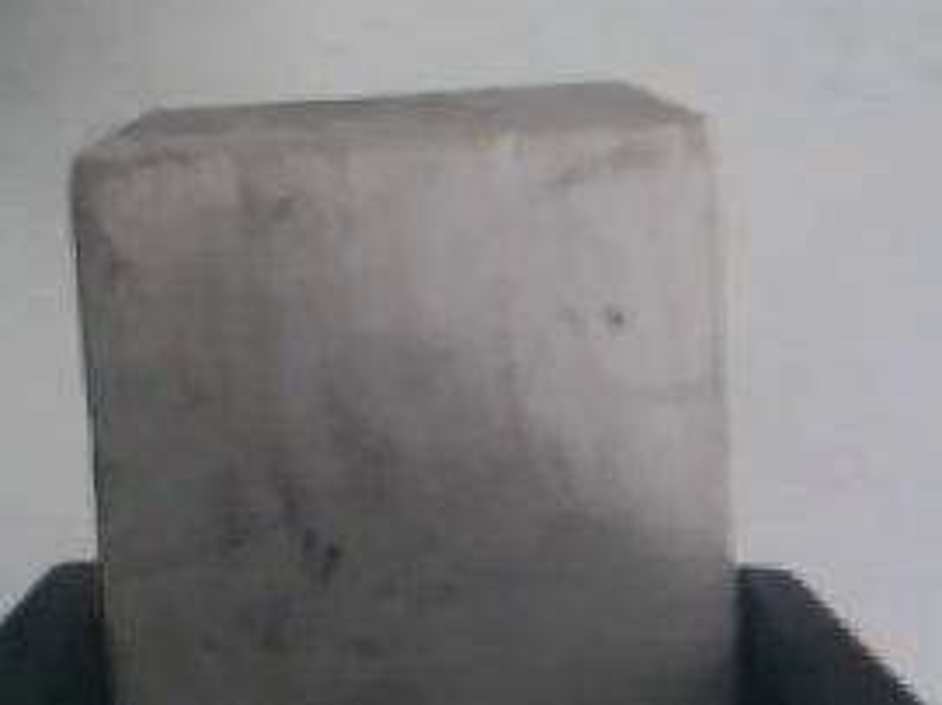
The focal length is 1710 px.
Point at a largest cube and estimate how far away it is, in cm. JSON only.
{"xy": [404, 387], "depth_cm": 9.5}
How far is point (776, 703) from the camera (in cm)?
9.5
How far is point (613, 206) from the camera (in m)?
0.095
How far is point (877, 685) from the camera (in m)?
0.095
